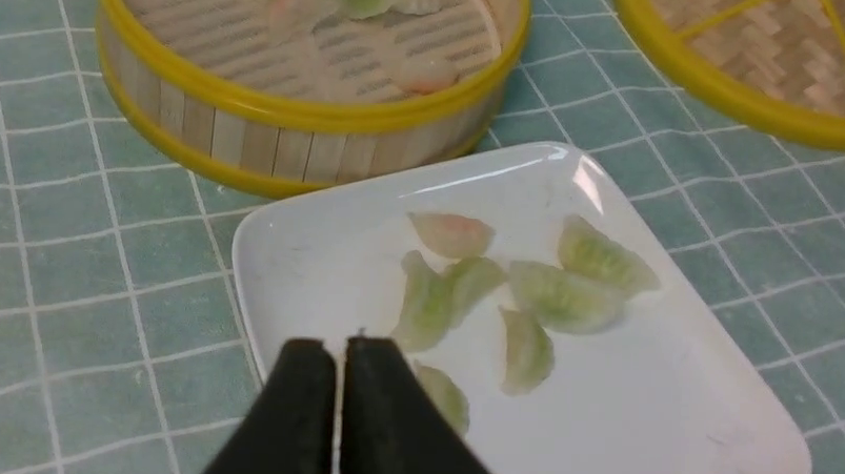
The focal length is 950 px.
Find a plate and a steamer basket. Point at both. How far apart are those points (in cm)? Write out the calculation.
Plate: pixel (648, 447), depth ≈ 46.0 cm
Steamer basket: pixel (279, 145), depth ≈ 50.0 cm
Gap across the image ≈ 23.2 cm
Depth gap = 50.0 − 46.0 = 4.0 cm
Distance = √(gap across the image² + depth gap²) = √(23.2² + 4.0²) = 23.5 cm
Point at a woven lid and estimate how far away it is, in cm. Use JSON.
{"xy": [779, 19], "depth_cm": 66.4}
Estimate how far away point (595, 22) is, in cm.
68.0
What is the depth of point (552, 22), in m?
0.67
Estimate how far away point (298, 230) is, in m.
0.50
